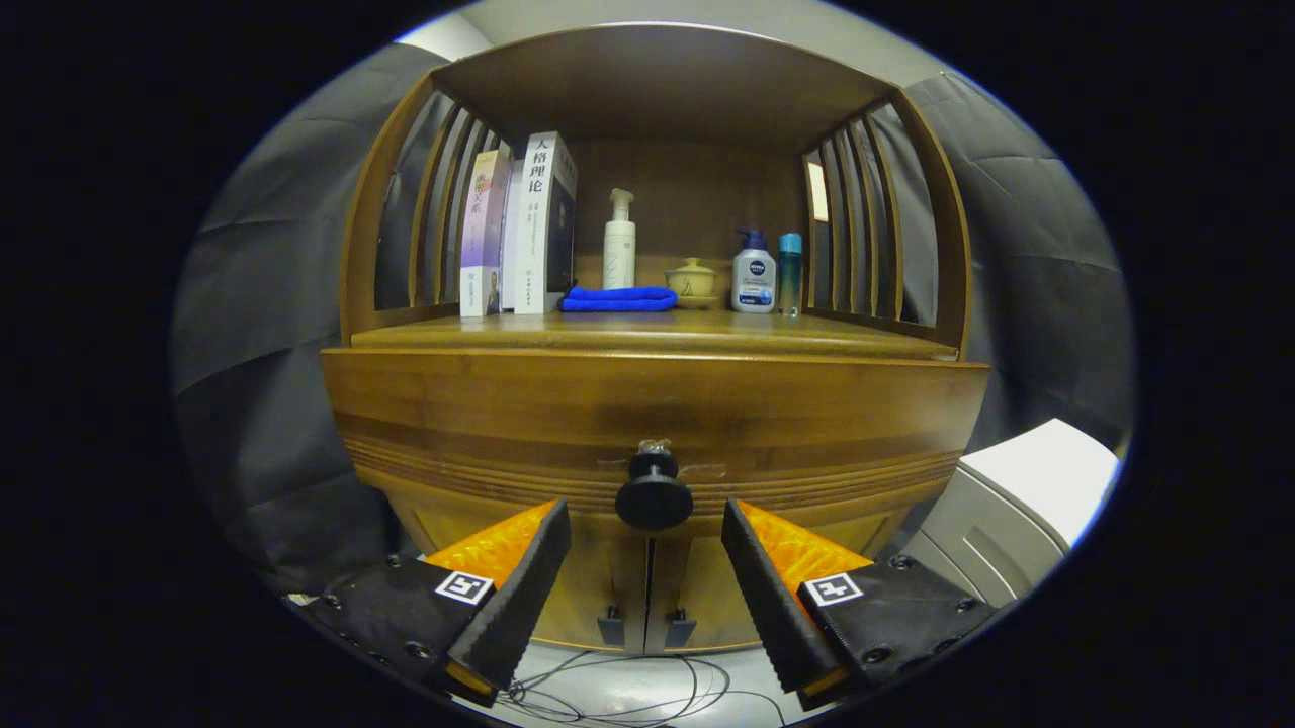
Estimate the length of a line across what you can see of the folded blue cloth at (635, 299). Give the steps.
Physical span ≈ 13.6 cm
Opposite edges: (563, 299), (677, 299)
Span in the image = 677 - 563 = 114 px
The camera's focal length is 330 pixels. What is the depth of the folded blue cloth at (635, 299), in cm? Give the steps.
Distance = focal length × physical span / span in the image = 330 × 13.6 / 114 = 39.4 cm
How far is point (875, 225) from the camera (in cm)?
30.8
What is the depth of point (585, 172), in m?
0.466
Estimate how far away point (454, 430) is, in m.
0.179
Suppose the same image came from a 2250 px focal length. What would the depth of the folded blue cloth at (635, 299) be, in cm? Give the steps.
Distance = focal length × physical span / span in the image = 2250 × 13.6 / 114 = 268.4 cm
